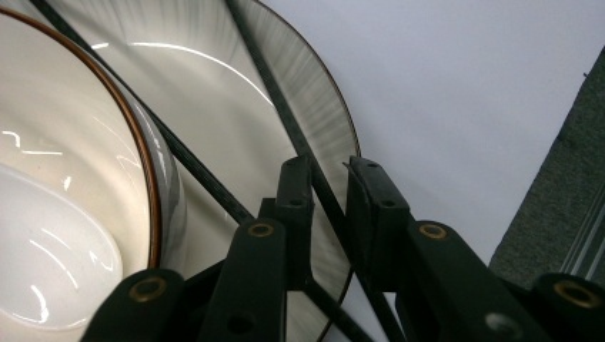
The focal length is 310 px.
* **depth reading for the plate at pixel <216, 79>:** 13.5 cm
* **farther item, the spot at pixel <54, 103> vs the spot at pixel <454, 20>:** the spot at pixel <454, 20>
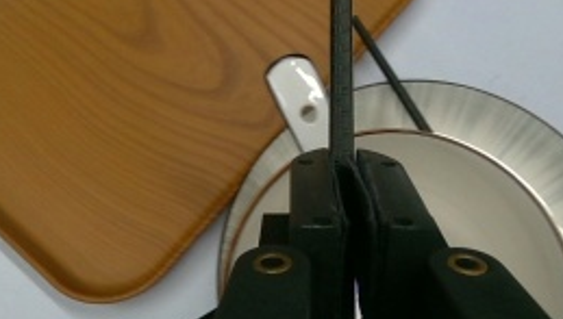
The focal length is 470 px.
* **depth reading for the spot at pixel <53, 29>:** 26.5 cm
* **farther item, the spot at pixel <211, 146> vs the thin black stick at pixel <342, 31>:** the spot at pixel <211, 146>
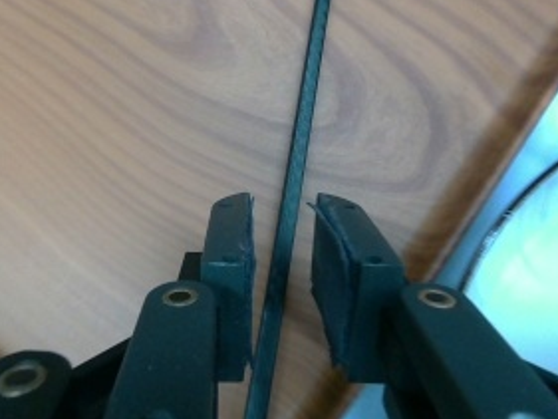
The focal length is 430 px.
* **depth reading for the chopstick at pixel <306, 104>:** 13.9 cm
* **farther item, the spot at pixel <354, 330> vs the spot at pixel <205, 211>:** the spot at pixel <205, 211>
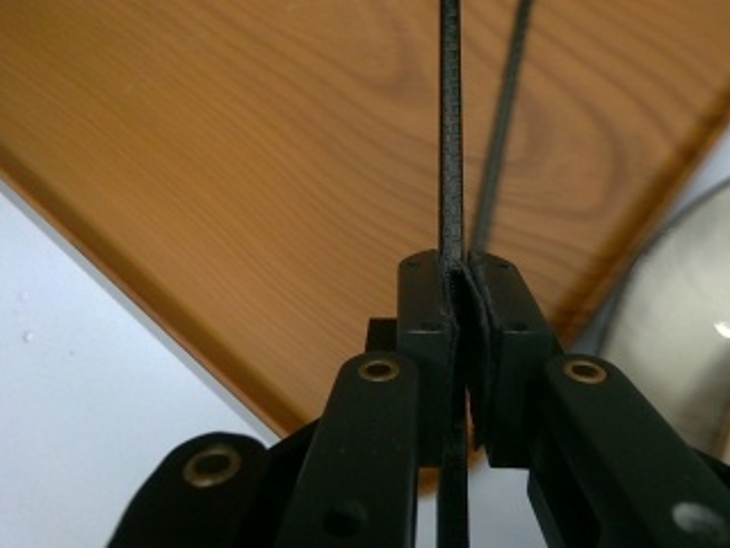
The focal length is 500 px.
* **depth reading for the white plate at pixel <726, 284>:** 14.4 cm
* **farther item, the spot at pixel <359, 430> vs the held chopstick at pixel <450, 138>:** the held chopstick at pixel <450, 138>
